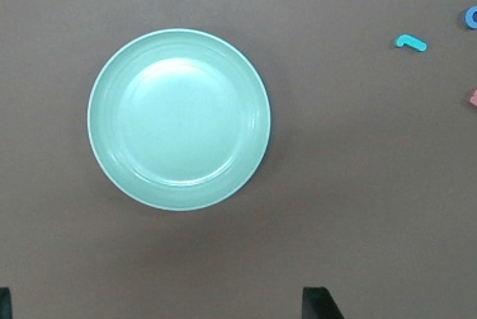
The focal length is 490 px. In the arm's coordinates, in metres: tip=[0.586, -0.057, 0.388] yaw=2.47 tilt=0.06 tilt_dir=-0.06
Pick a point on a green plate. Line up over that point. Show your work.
Green plate: at (179, 120)
Spot straight below the gripper: (196, 126)
Gap right in the picture ≈ -0.018 m
Gap up in the picture ≈ 0.007 m
Picture right, in the arm's axes = (cos(yaw), sin(yaw)) = (cos(2.47), sin(2.47)) = (-0.783, 0.622)
Picture up, in the arm's axes = (-sin(yaw), cos(yaw)) = (-0.622, -0.783)
Move = gap right × picture right + gap up × picture up = -0.018 × (-0.783, 0.622) + 0.007 × (-0.622, -0.783) = (0.010, -0.017) m
New position = tip + move = (0.586, -0.057) + (0.010, -0.017) = (0.596, -0.074) m
Distance to move = √(0.010² + (-0.017)²) = 0.01972 m
Lined up before the move (within 0.02 m)? 0.01972 < 0.02, so yes
